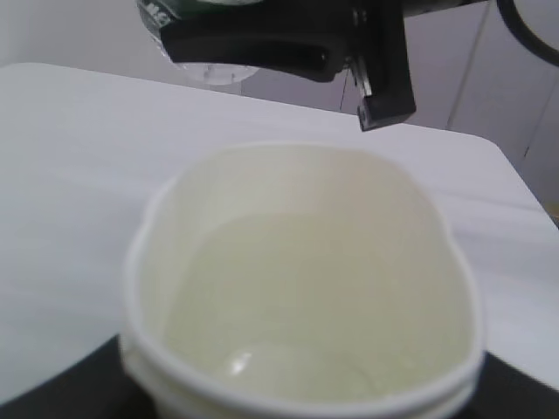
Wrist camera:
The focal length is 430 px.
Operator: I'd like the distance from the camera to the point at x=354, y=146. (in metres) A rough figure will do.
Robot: 0.43
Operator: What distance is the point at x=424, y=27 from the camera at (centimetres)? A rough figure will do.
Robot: 117
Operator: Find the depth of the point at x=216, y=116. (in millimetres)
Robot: 463
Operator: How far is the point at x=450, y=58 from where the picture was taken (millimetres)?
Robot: 1197
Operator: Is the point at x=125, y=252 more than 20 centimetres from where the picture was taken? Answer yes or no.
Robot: Yes
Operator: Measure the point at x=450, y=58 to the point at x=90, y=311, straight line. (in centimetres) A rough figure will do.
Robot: 122
